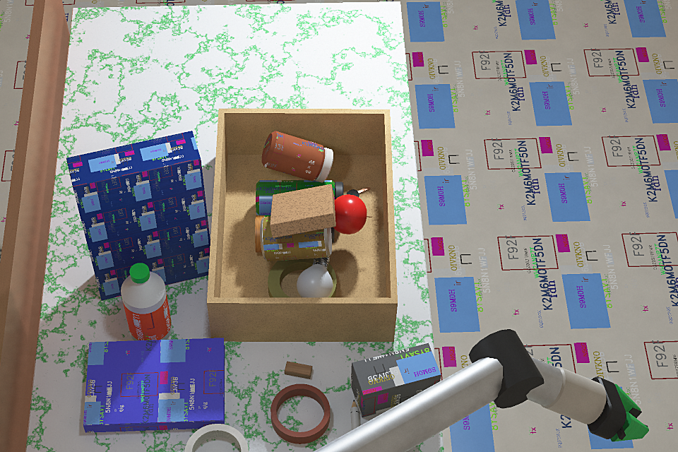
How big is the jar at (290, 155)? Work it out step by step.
Real span ≈ 11.8 cm
Edge pixels: (264, 147), (330, 167)
Apparent span = sqrt((330 - 264)^2 + (167 - 147)^2) = 69 px
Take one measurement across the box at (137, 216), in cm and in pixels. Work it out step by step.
Real span ≈ 19.3 cm
Edge pixels: (83, 229), (205, 200)
Apparent span = sqrt((205 - 83)^2 + (229 - 200)^2) = 125 px
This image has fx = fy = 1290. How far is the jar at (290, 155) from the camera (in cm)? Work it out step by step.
Depth = focal length * real span / apparent span = 1290 * 11.8 / 69 = 220.6 cm
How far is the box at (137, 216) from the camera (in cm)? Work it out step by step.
Depth = focal length * real span / apparent span = 1290 * 19.3 / 125 = 199.2 cm
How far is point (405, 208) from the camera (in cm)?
228.6
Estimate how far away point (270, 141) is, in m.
2.181
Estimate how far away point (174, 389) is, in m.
2.043
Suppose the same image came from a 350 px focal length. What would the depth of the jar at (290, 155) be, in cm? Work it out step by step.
Depth = focal length * real span / apparent span = 350 * 11.8 / 69 = 59.9 cm
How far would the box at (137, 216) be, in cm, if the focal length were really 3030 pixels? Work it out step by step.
Depth = focal length * real span / apparent span = 3030 * 19.3 / 125 = 467.8 cm
